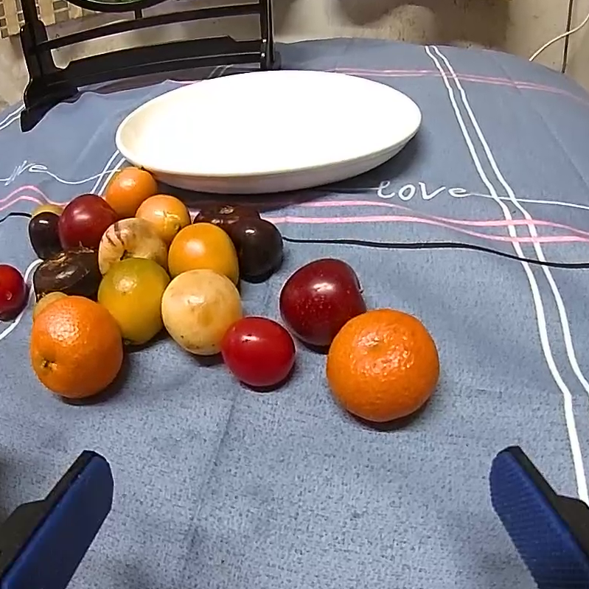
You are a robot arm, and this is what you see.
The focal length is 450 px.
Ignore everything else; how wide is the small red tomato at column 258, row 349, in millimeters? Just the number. 30
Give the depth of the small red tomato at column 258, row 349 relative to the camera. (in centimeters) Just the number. 18.1
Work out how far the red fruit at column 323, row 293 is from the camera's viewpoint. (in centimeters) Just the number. 19.2
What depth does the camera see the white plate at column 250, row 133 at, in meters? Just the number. 0.378
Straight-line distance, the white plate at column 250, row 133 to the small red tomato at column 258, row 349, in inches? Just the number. 10.6
